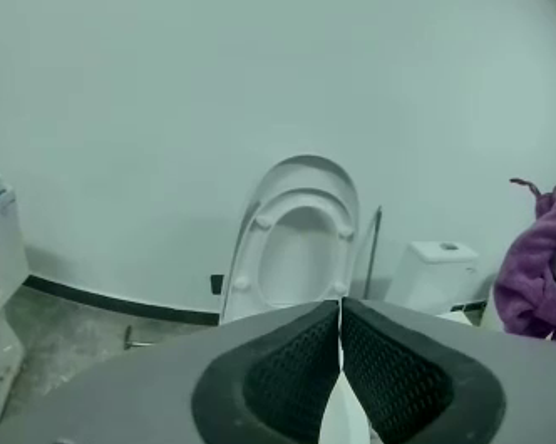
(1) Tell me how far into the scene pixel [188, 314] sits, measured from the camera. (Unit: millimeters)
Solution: It's about 1299 millimeters away.
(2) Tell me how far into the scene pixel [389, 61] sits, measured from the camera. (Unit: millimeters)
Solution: It's about 862 millimeters away.
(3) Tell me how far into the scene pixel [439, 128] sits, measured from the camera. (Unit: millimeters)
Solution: It's about 1007 millimeters away.
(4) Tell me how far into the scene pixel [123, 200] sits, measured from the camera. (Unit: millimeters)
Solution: It's about 1026 millimeters away.
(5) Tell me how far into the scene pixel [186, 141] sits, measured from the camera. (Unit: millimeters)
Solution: It's about 951 millimeters away.
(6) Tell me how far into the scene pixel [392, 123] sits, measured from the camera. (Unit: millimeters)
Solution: It's about 983 millimeters away.
